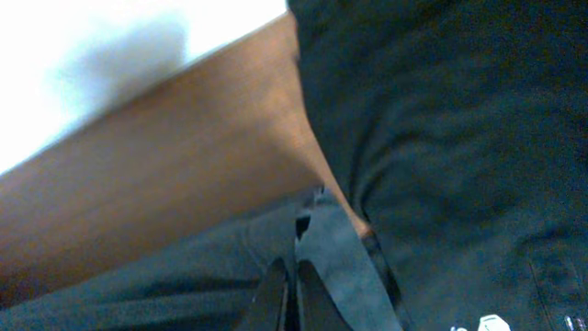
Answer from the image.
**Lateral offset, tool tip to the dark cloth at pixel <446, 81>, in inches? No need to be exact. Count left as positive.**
-6

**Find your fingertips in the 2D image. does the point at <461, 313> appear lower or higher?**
lower

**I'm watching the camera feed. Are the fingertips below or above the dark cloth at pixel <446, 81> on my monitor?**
below

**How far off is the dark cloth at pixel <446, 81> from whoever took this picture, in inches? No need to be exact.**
11

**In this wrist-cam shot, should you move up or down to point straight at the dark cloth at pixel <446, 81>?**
up

